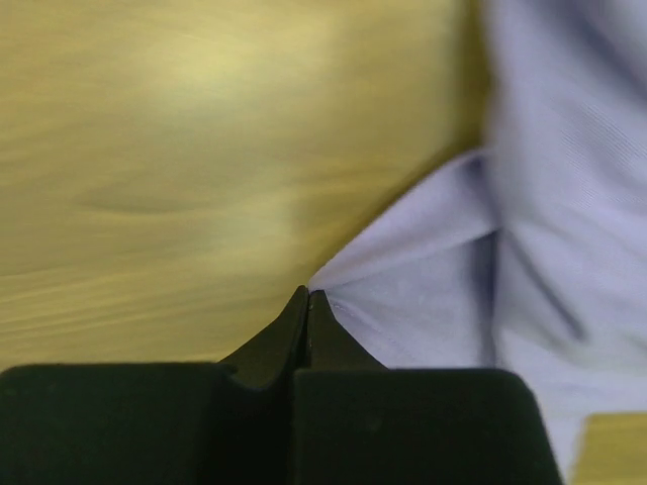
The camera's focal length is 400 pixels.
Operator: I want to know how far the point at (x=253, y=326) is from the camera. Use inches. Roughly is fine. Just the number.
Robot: 7
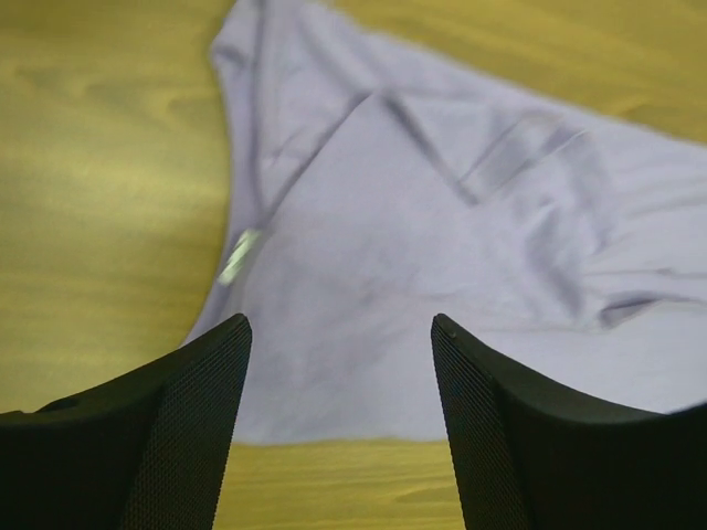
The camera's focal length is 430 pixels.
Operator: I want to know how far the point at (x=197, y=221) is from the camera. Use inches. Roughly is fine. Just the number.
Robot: 9
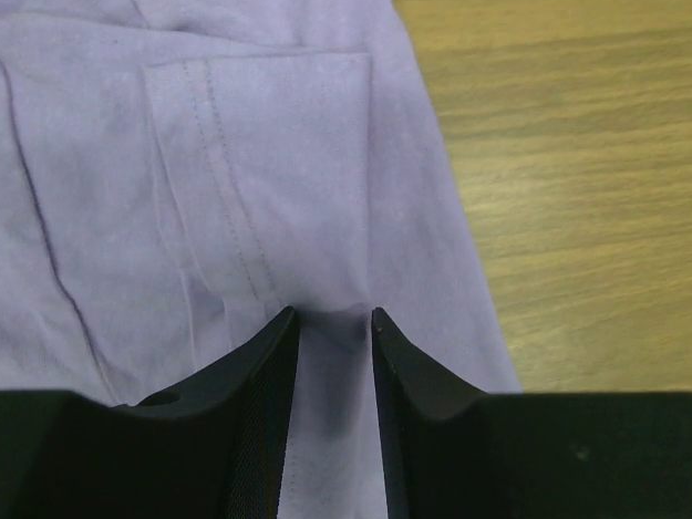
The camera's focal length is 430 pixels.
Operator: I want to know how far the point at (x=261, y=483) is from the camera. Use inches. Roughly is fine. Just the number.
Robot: 3
